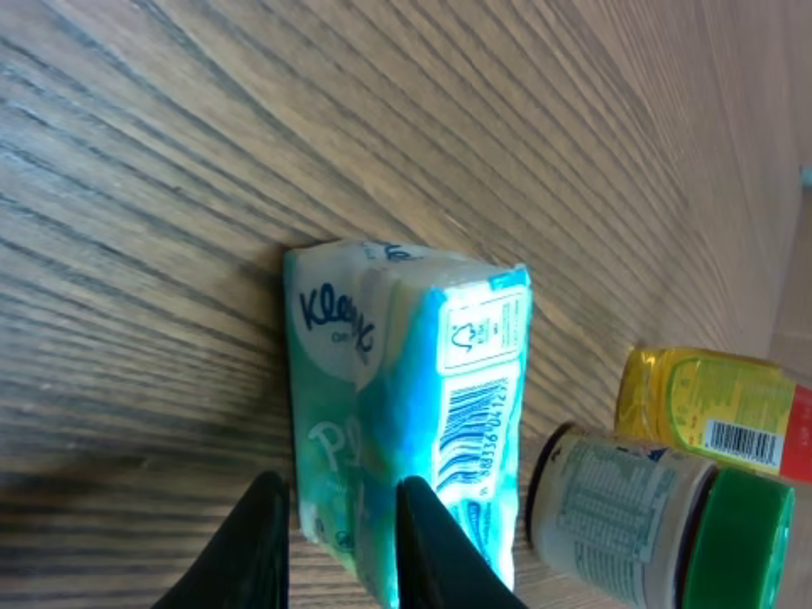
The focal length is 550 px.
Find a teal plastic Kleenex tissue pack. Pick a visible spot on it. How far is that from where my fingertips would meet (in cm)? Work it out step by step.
Where the fingertips would meet: at (357, 503), depth ~ 9.5 cm
Teal plastic Kleenex tissue pack: at (406, 313), depth ~ 9.1 cm
Ahead = object depth - fingertip depth = 9.1 - 9.5 = -0.4 cm
Right of the fingertips ~ 0.8 cm
Down from the fingertips ~ -3.3 cm
Total distance = sqrt(ahead**2 + right**2 + down**2) = sqrt((-0.4)**2 + 0.8**2 + (-3.3)**2) = 3.4 cm
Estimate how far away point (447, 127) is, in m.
0.161
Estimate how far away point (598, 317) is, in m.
0.267
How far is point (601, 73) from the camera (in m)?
0.232
